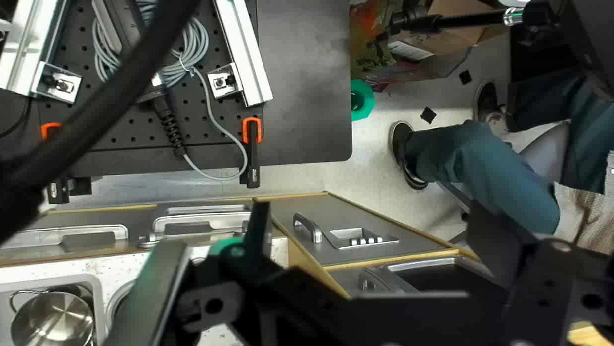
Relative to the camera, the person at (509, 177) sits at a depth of 101.2 centimeters.
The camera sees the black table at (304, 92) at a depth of 67.0 centimeters.
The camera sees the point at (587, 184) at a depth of 113.3 centimeters.
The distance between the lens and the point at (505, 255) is 12.9 centimeters.
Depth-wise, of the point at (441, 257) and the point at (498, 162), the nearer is the point at (441, 257).
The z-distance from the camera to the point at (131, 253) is 69.0 centimeters.
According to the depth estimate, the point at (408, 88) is 158.3 centimeters from the camera.
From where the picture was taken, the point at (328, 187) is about 154.6 centimeters away.
